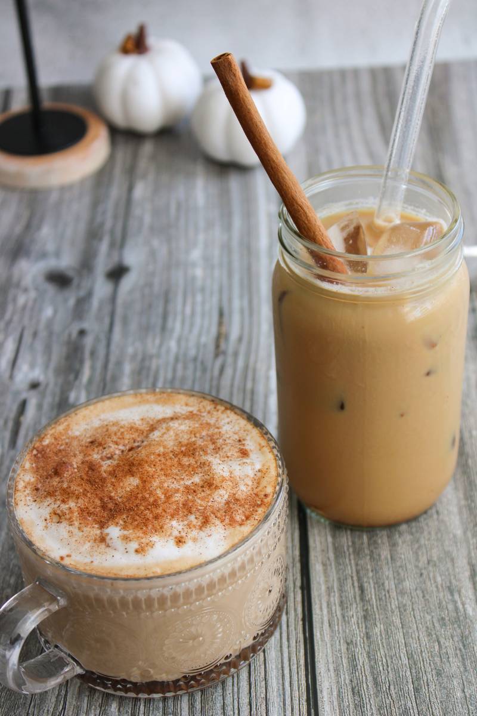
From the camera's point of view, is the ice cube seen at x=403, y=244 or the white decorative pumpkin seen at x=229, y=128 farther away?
The white decorative pumpkin
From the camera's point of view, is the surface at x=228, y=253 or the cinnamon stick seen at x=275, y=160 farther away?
The surface at x=228, y=253
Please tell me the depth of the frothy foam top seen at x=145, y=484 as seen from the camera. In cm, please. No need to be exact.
Approx. 48 centimeters
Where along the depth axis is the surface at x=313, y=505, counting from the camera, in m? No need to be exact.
Approx. 0.55 meters
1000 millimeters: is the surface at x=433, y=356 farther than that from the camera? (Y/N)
N
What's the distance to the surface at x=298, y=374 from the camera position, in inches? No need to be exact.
Approx. 20 inches
